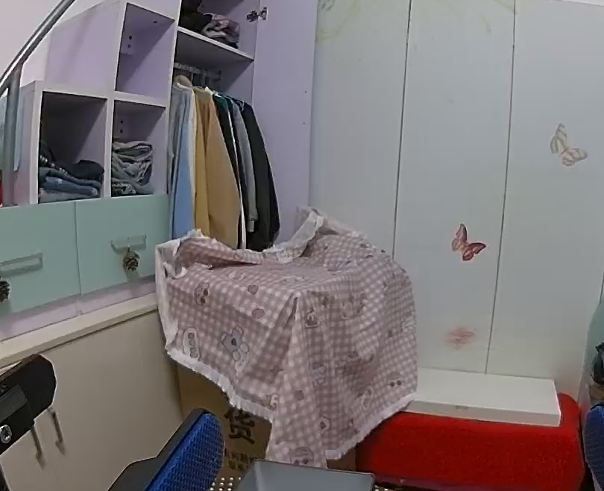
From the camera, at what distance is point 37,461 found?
852 millimetres

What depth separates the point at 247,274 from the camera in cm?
132.3

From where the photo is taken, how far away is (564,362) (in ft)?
4.897

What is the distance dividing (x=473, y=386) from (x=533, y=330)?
316 millimetres

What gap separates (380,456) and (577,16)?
5.828 feet

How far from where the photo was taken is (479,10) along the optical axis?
1.514 metres

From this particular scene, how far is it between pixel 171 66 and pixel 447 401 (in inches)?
56.29

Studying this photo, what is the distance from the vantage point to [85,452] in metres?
0.992

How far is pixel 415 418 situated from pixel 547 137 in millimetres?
1097

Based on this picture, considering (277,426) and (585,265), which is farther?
(585,265)

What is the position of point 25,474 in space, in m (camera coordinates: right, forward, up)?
(-0.657, 0.814, -0.479)

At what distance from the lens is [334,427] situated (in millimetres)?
1169

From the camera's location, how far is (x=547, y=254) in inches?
58.86

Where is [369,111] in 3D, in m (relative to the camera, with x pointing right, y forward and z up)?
(0.247, 1.736, 0.523)

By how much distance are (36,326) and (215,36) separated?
1220 mm

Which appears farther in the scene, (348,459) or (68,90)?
(348,459)

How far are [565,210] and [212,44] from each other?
1.417m

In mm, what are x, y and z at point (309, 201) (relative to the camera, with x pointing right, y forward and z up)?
(29, 1870, 176)

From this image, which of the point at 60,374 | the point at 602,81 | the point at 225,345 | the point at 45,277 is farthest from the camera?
the point at 602,81

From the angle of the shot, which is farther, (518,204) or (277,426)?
(518,204)

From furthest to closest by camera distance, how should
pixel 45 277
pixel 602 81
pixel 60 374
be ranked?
1. pixel 602 81
2. pixel 45 277
3. pixel 60 374

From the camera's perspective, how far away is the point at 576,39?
1.361m

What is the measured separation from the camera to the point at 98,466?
3.351ft
